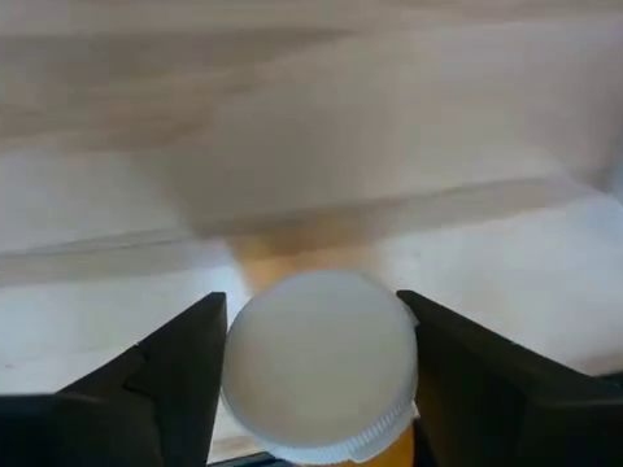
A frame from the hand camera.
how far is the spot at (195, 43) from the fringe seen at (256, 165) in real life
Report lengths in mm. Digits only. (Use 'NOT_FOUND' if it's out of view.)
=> NOT_FOUND
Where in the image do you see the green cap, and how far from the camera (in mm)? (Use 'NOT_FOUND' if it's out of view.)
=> NOT_FOUND
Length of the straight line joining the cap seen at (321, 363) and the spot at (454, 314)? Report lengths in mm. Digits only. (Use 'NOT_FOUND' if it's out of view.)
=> 30
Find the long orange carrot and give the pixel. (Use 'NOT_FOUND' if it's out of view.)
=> NOT_FOUND
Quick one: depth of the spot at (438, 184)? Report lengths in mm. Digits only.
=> 122
